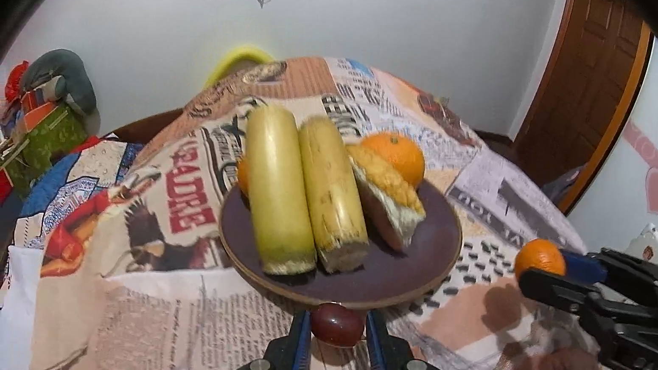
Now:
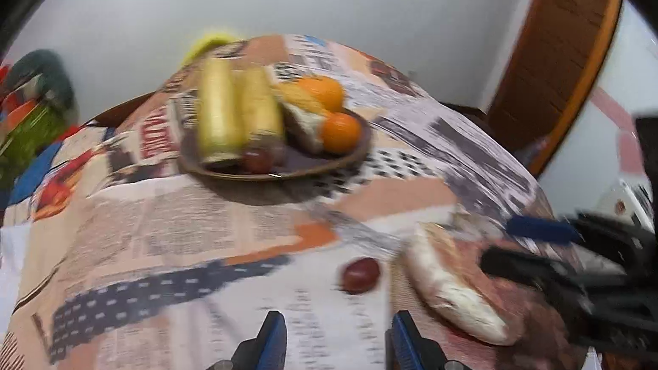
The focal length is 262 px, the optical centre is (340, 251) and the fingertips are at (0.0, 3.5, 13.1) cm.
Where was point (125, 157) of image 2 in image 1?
[151, 224]
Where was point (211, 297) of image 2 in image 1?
out of view
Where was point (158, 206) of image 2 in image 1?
[207, 322]
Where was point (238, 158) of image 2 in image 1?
[311, 268]
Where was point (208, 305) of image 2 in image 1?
out of view
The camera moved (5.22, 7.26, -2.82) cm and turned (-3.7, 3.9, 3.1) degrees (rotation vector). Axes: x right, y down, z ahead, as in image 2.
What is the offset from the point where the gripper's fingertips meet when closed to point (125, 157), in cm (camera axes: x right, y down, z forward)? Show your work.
Same point in image 1: (151, 224)
Lens distortion: too large to triangulate
Estimated depth ≈ 18.7 cm
Right of the camera ≈ -22.1 cm
Down from the camera ≈ -9.6 cm
From the fingertips = (right, down, depth) - fingertips = (-22.1, -9.6, 18.7) - (0.0, 3.5, 13.1) = (-22.1, -13.1, 5.6) cm
Between the fingers? no
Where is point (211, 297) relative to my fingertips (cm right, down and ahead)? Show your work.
Same point in image 1: out of view, so can't triangulate
Estimated depth ≈ 13.5 cm
Right of the camera ≈ -7.4 cm
Down from the camera ≈ 2.6 cm
From the fingertips = (right, down, depth) - fingertips = (-7.4, 2.6, 13.5) - (0.0, 3.5, 13.1) = (-7.4, -0.9, 0.4) cm
Between the fingers? no
